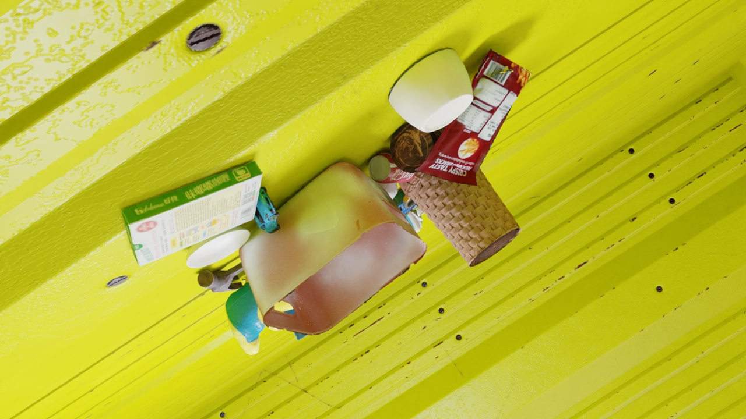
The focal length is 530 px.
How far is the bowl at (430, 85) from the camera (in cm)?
73.9
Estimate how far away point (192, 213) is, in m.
0.675
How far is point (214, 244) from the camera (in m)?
0.803
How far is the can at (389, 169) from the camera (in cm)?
94.2
